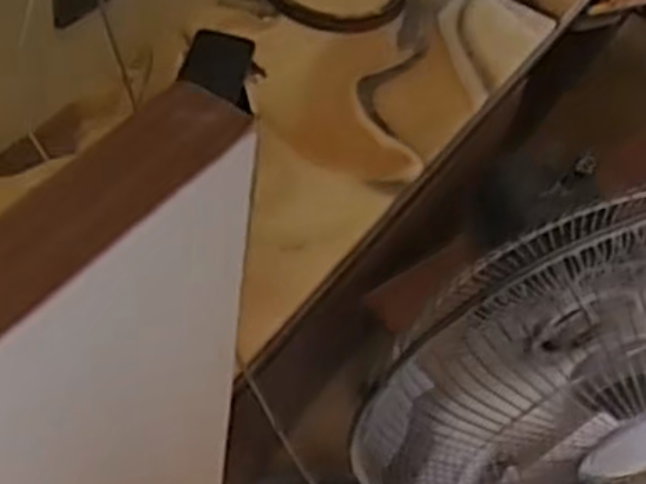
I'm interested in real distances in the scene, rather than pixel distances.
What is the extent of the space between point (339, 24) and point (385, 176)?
0.275m

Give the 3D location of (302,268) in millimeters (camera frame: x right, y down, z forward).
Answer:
(-25, 33, 1202)

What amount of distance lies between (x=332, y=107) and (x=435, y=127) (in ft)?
0.474

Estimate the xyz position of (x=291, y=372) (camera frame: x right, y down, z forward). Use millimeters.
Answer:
(-39, 158, 1200)

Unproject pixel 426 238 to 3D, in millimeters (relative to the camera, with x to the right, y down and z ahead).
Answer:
(133, -4, 1279)

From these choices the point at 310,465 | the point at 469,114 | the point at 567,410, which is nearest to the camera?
the point at 567,410

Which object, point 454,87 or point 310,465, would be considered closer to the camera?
point 310,465

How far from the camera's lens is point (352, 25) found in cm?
142.9

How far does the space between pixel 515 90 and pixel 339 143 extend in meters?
0.319

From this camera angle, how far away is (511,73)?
1.421 m

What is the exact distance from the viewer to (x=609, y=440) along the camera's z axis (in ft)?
2.455

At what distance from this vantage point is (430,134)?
52.21 inches

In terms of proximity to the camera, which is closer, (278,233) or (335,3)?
(278,233)

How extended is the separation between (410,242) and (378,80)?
0.248 meters

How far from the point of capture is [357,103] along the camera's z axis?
52.17 inches

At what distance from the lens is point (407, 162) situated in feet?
4.261

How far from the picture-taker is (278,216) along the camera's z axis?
3.983ft

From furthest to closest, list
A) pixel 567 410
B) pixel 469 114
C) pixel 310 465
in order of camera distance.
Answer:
pixel 469 114, pixel 310 465, pixel 567 410

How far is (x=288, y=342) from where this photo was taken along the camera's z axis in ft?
3.939

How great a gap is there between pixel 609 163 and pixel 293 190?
620 millimetres

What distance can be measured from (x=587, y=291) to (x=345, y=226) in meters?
0.521

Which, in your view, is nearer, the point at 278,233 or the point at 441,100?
the point at 278,233

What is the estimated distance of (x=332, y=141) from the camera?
1.273 m
